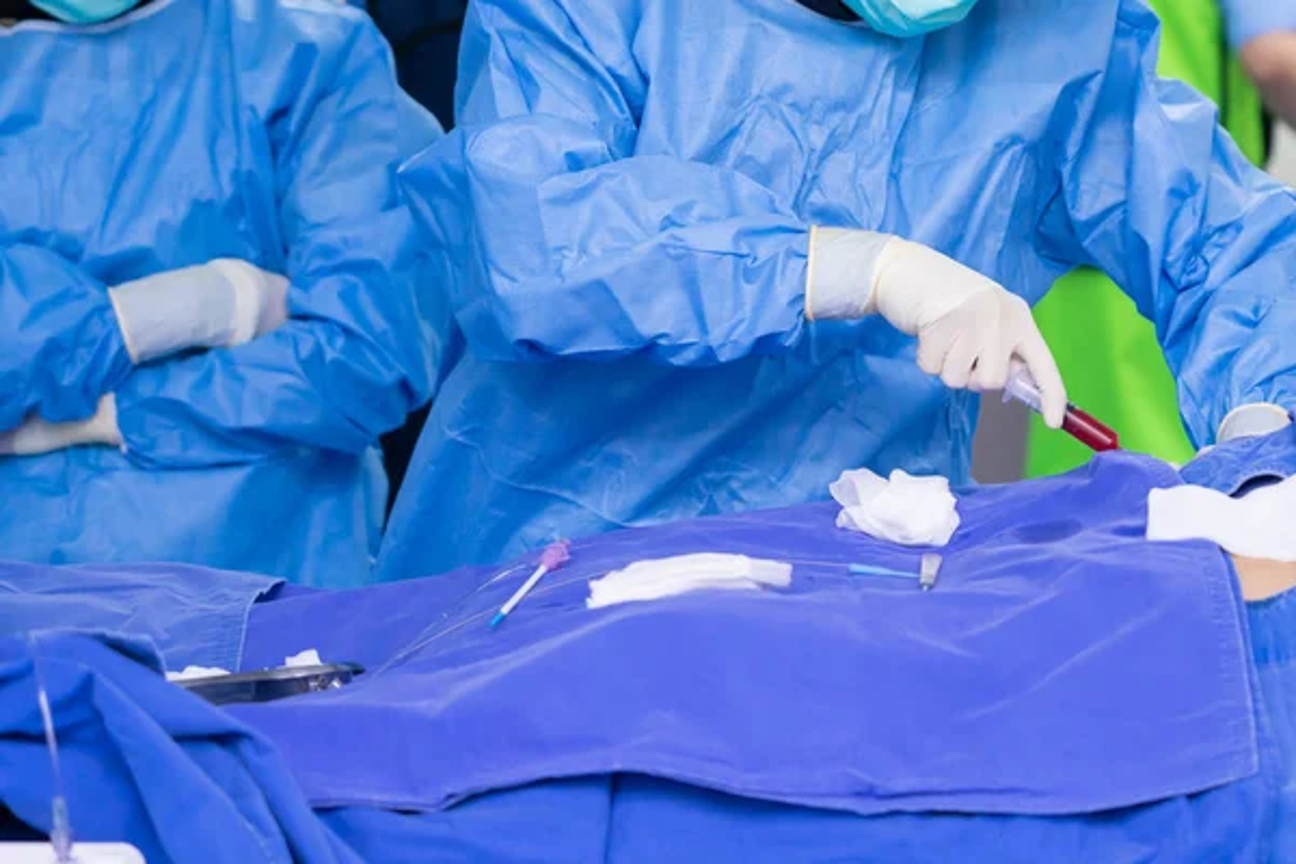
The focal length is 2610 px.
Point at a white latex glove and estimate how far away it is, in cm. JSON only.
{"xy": [934, 312], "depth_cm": 195.1}
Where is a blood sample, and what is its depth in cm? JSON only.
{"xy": [1070, 422], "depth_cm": 194.6}
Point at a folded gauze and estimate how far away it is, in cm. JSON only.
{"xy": [687, 577], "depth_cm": 170.4}
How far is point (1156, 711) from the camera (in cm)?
153.9
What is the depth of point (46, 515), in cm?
241.1
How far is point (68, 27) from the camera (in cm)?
242.9
